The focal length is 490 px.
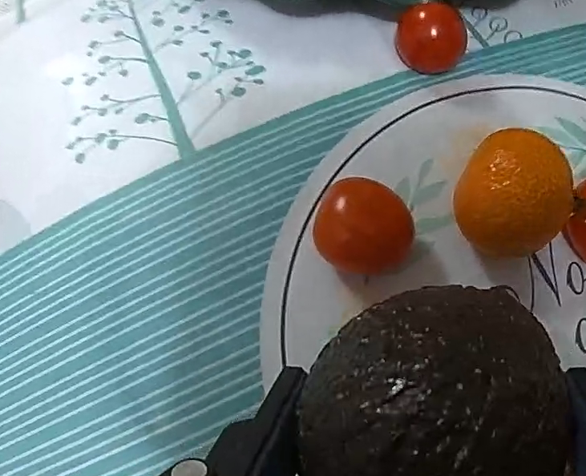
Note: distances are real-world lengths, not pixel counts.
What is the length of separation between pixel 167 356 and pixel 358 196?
7.7 centimetres

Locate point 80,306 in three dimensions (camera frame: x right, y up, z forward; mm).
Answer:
(-75, -22, 158)

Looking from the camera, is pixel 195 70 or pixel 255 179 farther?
pixel 195 70

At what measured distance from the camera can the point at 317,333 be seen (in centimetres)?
14.8

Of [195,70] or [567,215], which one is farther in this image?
[195,70]

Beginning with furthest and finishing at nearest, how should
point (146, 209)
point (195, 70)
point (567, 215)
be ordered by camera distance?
point (195, 70), point (146, 209), point (567, 215)

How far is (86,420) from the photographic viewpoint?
0.144 m

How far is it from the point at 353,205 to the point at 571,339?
8.3 centimetres

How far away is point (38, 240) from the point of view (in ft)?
0.556

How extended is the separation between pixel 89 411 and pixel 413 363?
115 millimetres

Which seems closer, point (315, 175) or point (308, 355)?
point (308, 355)

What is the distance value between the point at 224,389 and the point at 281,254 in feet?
0.151

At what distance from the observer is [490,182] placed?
0.411ft

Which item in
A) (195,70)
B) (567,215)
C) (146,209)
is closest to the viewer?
(567,215)

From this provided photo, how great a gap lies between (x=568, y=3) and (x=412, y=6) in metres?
0.097

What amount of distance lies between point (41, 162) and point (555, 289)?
200 millimetres

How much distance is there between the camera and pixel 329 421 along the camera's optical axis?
85 millimetres

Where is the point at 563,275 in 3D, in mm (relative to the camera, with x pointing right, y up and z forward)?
(90, -12, 146)

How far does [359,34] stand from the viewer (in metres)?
0.191

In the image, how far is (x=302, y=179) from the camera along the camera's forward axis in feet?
0.550

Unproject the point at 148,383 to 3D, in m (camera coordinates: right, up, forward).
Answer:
(-0.047, -0.044, 0.147)

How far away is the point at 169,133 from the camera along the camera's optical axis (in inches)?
7.08

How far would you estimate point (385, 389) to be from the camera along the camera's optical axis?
8.1 cm
